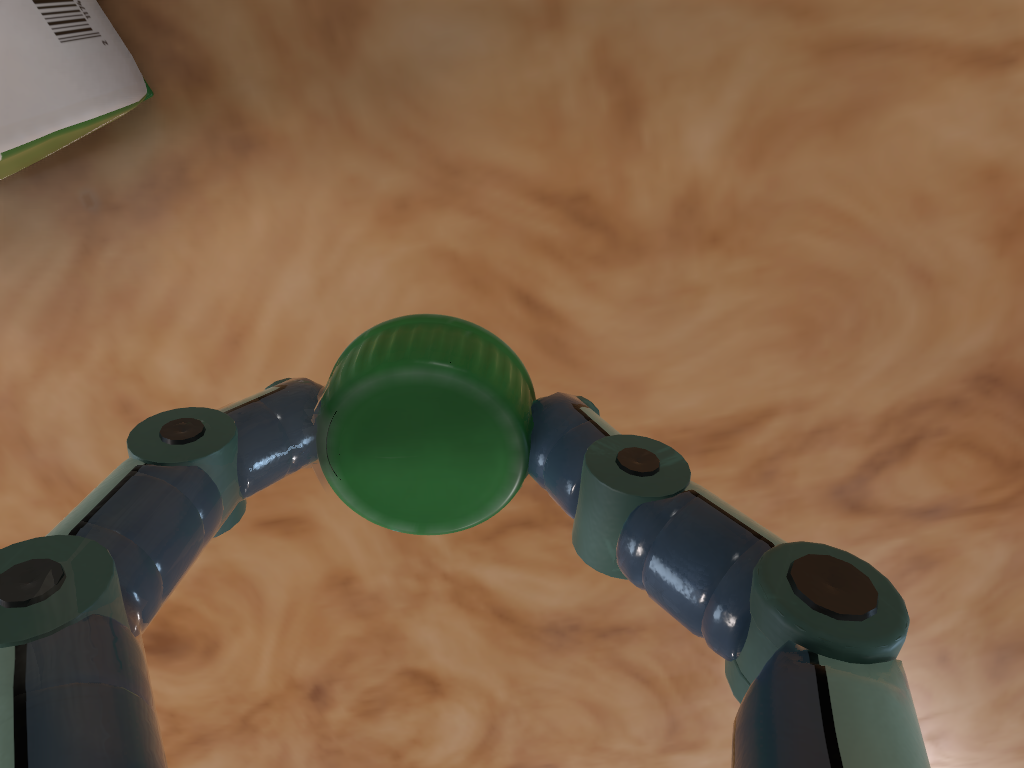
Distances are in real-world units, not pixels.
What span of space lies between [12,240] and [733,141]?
8.85 inches

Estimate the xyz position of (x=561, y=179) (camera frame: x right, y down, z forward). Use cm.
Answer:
(1.5, -6.2, 22.0)

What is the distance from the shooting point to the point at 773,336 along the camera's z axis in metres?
0.248

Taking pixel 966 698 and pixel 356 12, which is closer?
pixel 356 12

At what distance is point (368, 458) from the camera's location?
0.279 ft

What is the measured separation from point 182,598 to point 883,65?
0.321m

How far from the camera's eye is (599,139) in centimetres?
21.4

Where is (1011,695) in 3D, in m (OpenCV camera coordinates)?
(0.240, 0.149, 0.346)

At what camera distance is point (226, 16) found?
0.196 meters

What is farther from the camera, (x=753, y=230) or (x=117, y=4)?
(x=753, y=230)

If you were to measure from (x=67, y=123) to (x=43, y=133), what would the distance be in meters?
0.010

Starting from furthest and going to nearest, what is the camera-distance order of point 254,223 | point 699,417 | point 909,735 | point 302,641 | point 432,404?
point 302,641 > point 699,417 > point 254,223 > point 432,404 > point 909,735

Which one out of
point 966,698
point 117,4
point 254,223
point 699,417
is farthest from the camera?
point 966,698

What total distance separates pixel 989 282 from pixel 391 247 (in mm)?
197

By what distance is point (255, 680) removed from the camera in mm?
332

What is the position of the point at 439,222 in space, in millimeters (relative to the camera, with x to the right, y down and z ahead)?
(-23, -51, 226)

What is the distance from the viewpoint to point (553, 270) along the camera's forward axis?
0.235 m

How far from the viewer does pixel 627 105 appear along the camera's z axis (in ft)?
0.688

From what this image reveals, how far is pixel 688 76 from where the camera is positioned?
0.676 feet

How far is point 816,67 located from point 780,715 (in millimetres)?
202

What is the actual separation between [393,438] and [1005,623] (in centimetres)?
34.8

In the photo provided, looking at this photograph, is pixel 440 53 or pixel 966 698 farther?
pixel 966 698

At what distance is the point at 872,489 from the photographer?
0.282 m
